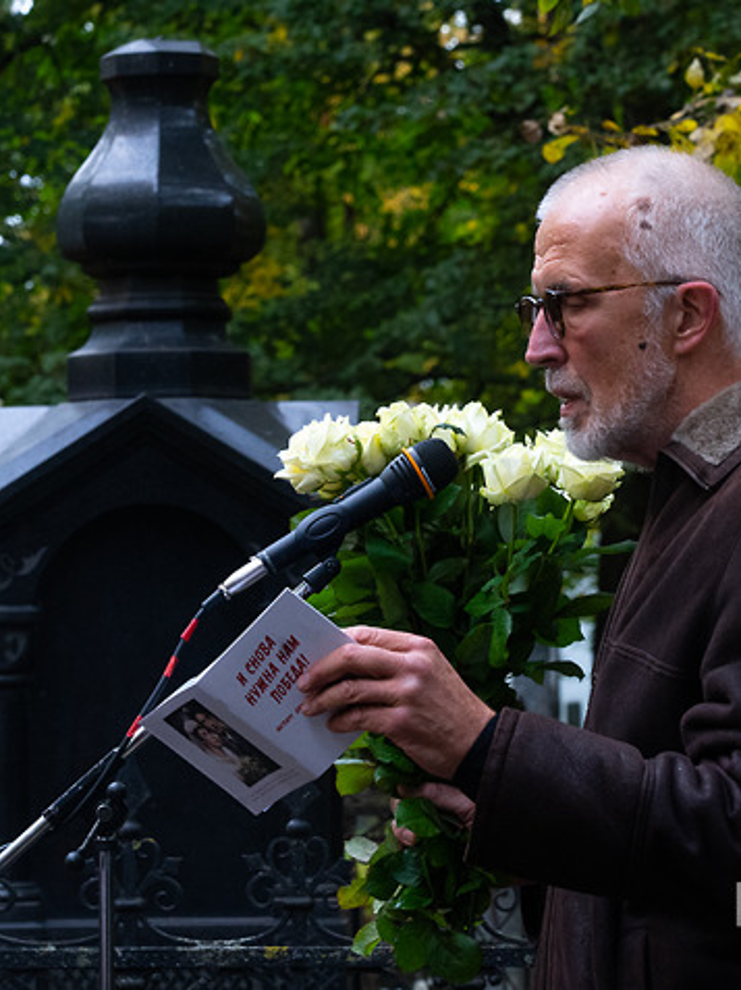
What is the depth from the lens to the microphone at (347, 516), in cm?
292.6
